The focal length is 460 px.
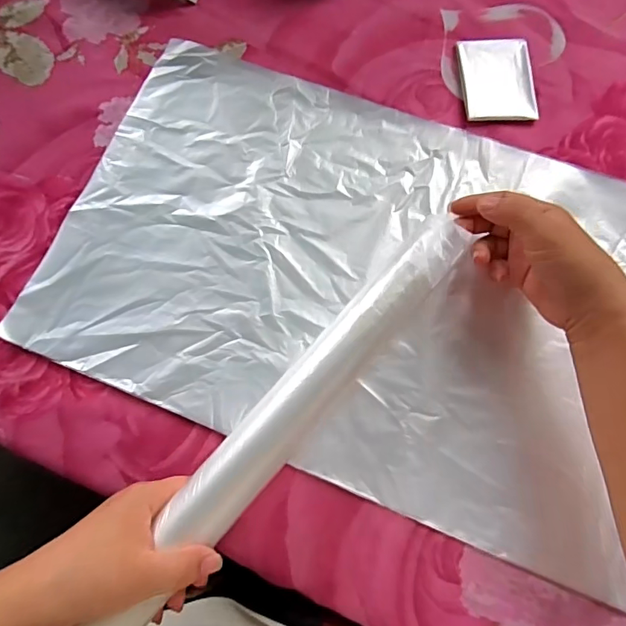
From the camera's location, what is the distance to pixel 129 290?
0.38m

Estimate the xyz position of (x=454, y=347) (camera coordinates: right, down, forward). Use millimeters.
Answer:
(109, 24, 370)

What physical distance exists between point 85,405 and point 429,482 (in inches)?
10.25

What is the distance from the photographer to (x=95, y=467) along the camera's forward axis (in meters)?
0.35

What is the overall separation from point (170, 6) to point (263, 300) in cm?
31.5

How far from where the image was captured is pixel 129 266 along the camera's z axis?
1.240 feet

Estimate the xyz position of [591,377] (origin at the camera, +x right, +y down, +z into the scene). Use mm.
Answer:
(175, 38, 304)

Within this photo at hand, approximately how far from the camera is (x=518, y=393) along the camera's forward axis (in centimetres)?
36.5

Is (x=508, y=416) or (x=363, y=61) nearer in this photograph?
(x=508, y=416)

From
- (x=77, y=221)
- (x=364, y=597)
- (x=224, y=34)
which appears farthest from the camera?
(x=224, y=34)

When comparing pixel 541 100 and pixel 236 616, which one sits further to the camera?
pixel 541 100

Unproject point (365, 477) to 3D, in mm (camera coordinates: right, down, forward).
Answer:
(37, 114, 347)

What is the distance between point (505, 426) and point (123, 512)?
26.9cm

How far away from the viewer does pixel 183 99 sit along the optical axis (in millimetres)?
404

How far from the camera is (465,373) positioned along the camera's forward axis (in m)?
0.37

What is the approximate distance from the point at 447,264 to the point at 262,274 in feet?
0.47

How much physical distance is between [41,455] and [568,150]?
49.5 cm

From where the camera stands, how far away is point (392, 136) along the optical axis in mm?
398

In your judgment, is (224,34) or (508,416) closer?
(508,416)

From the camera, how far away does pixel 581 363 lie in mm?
310

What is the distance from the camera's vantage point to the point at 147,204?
38.5 cm

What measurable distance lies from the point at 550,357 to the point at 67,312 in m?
0.38

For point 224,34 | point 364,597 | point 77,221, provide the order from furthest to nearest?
1. point 224,34
2. point 77,221
3. point 364,597
